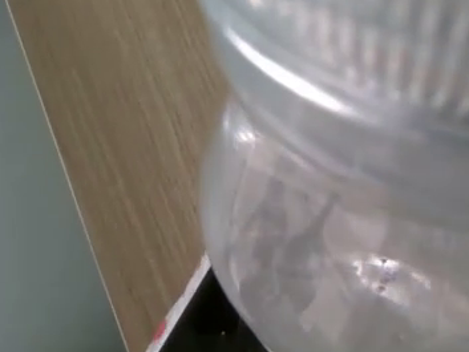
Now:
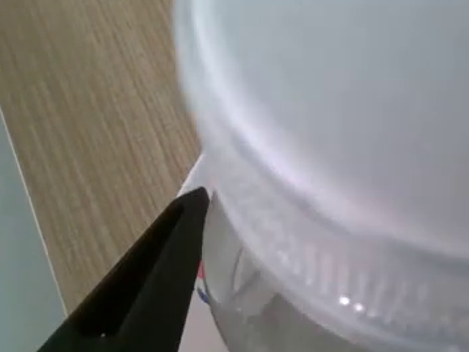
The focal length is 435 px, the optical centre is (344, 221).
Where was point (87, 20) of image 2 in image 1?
[112, 16]
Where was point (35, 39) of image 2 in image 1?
[66, 29]
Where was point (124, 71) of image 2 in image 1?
[145, 66]
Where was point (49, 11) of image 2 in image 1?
[78, 4]
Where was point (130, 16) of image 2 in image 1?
[151, 15]
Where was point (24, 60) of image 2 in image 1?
[58, 48]
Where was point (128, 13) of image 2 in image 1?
[148, 13]
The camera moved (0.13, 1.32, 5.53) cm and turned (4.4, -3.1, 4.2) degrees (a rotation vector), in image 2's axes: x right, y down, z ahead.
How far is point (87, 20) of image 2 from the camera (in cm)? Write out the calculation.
In image 1: (112, 16)
Lens distortion: small
With the camera's turn undone = (112, 16) rotated by (-4.4, 3.1, -4.2) degrees = (136, 76)
Disparity in y = 76 - 20 = 56 px
Pixels from centre = 76 - 221 = -145 px
Depth = (focal length * move down - pixels from centre * move ahead) / disparity = (435 * 1.32 - (-145) * 5.53) / 56 = (574.2 - (-801.85)) / 56 = 1376.05 / 56 = 24.6 cm
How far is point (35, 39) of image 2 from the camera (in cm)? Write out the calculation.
In image 1: (66, 29)
Lens distortion: small
With the camera's turn undone = (66, 29) rotated by (-4.4, 3.1, -4.2) degrees = (94, 92)
Disparity in x = 94 - 35 = 59 px
Pixels from centre = 94 - 344 = -250 px
Depth = (focal length * move right - pixels from centre * move ahead) / disparity = (435 * 0.13 - (-250) * 5.53) / 59 = (56.55 - (-1382.5)) / 59 = 1439.05 / 59 = 24.4 cm
